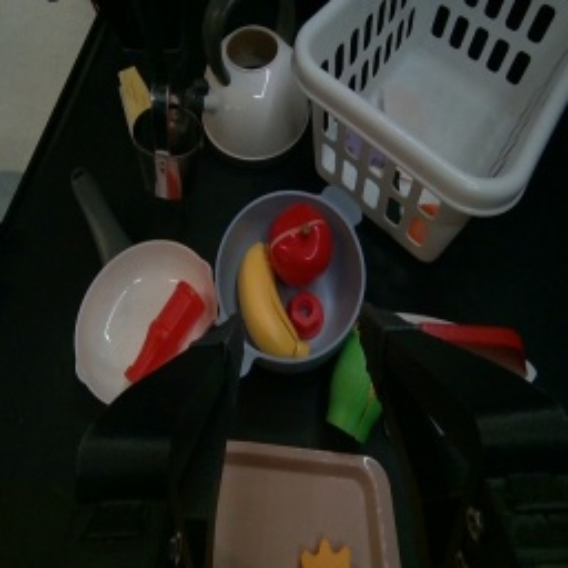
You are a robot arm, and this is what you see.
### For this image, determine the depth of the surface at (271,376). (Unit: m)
Depth: 0.306 meters.

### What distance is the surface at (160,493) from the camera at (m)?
Roughly 0.070 meters.

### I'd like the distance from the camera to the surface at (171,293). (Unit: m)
Roughly 0.326 meters.

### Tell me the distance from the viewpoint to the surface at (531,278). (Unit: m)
It's roughly 0.347 meters from the lens.

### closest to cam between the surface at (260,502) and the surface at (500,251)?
The surface at (260,502), I think.

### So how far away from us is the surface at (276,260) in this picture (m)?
I'd estimate 0.292 meters.

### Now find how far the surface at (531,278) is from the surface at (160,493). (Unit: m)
Straight line: 0.390 meters.

